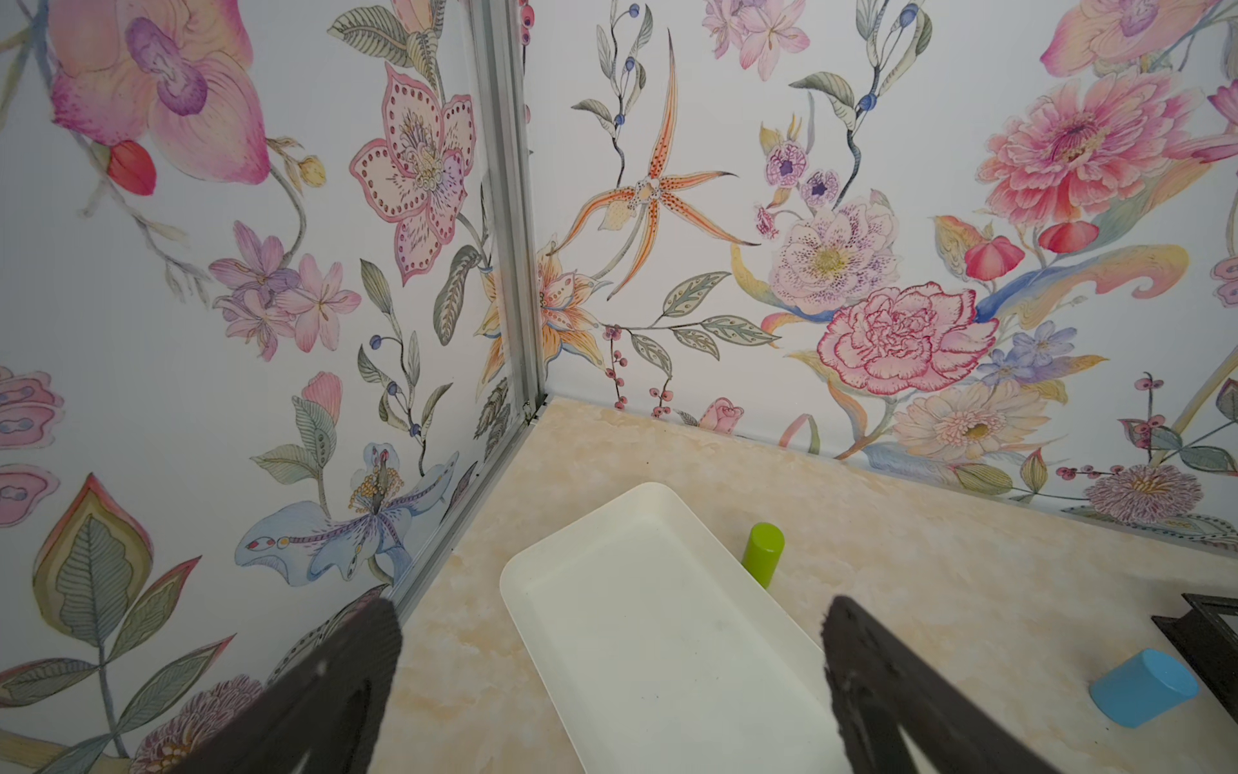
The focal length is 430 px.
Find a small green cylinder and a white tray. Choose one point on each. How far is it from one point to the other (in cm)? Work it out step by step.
Small green cylinder: pixel (767, 541), depth ≈ 38.4 cm
White tray: pixel (677, 665), depth ≈ 35.6 cm
Difference in the image plane ≈ 12.0 cm
Depth difference = 38.4 - 35.6 = 2.8 cm
Total distance = sqrt(difference in the image plane^2 + depth difference^2) = sqrt(12.0^2 + 2.8^2) = 12.3 cm
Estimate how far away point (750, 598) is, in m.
0.38
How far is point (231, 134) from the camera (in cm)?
24.0
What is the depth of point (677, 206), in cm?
46.9
